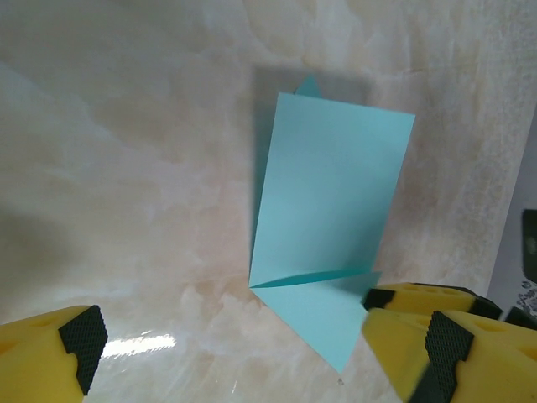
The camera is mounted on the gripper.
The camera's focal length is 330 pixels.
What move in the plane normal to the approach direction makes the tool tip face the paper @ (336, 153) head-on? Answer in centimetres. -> Right by 4 centimeters; up by 2 centimeters
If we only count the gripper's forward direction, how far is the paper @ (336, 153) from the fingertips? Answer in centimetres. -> Around 10 centimeters
